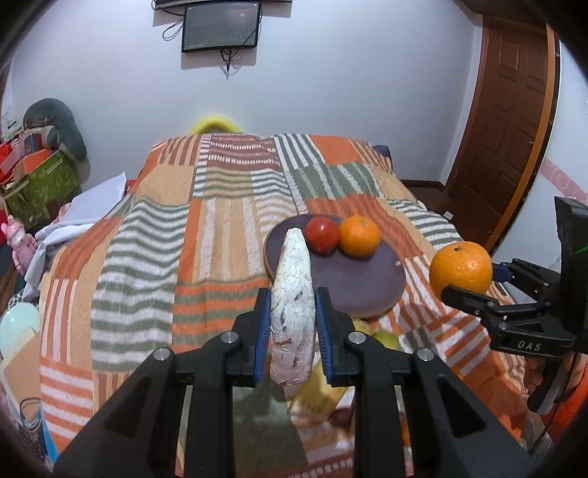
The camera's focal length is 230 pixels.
Input: Going by depth from the camera, is the surface at (398,278) the nearer one relative to the surface at (388,77)?
Output: Yes
Input: Going by depth from the camera, is the surface at (413,273) the nearer one relative to the surface at (451,288)?
Output: No
Input: Going by depth from the camera, is the surface at (296,416) the nearer one relative to the surface at (385,107)?
Output: Yes
Input: What's the camera's distance to the surface at (128,287) (centimetres)? Answer in a sentence.
Output: It's 21.2 centimeters away.
